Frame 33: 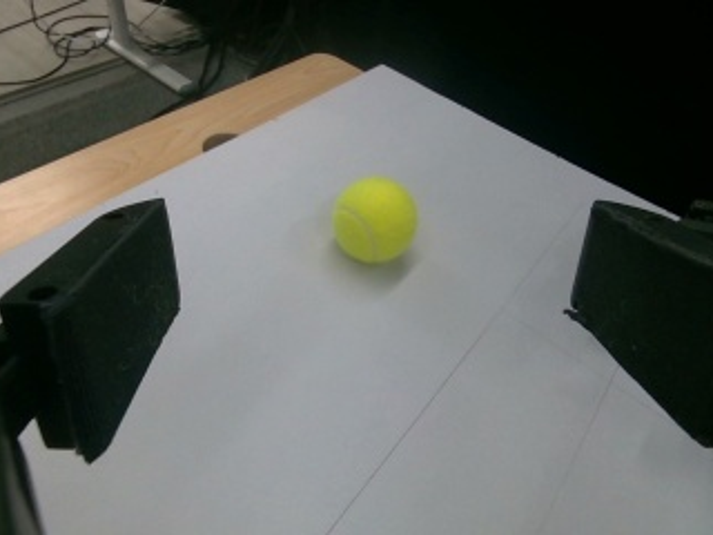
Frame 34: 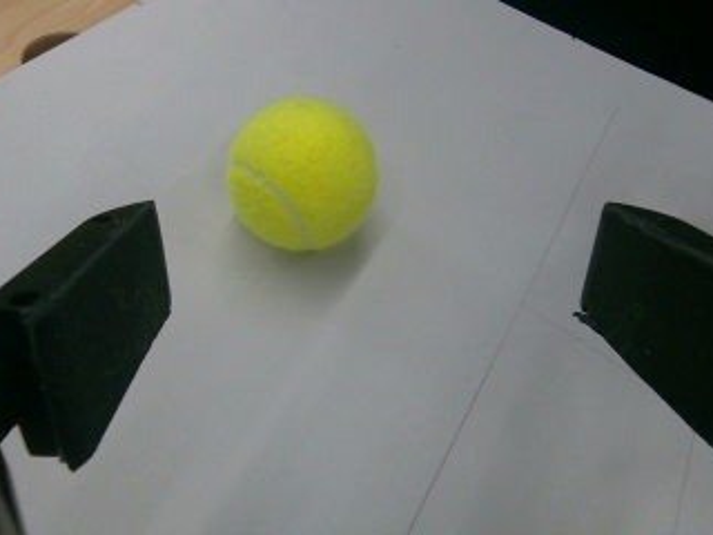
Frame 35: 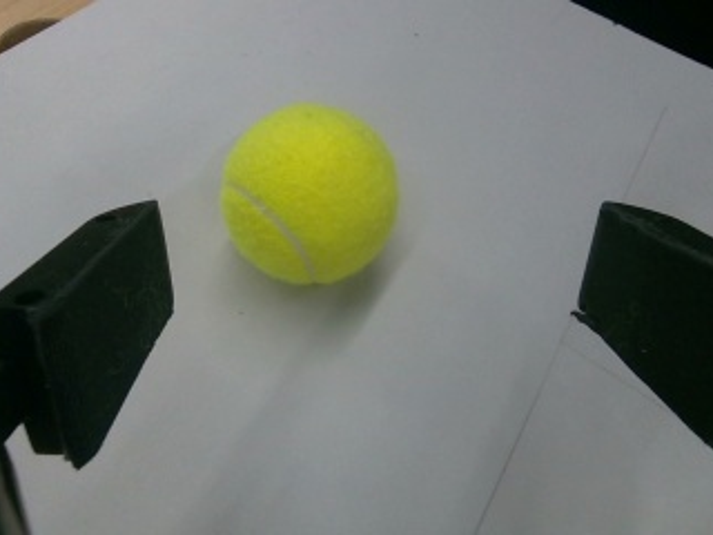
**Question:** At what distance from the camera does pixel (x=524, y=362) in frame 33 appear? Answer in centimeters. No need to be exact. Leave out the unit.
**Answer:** 36

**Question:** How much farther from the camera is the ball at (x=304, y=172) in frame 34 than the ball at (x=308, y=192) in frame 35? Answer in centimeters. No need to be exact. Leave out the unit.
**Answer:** 3

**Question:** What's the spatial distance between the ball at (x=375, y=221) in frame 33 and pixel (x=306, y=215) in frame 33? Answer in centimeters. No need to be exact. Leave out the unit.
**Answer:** 9

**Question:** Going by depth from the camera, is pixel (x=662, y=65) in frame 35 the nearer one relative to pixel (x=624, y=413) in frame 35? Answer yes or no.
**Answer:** no

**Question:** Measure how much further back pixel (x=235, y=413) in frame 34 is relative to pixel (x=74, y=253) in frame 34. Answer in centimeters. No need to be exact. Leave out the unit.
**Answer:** 12

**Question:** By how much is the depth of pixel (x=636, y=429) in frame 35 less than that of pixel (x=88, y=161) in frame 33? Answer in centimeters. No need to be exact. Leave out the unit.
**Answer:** 26

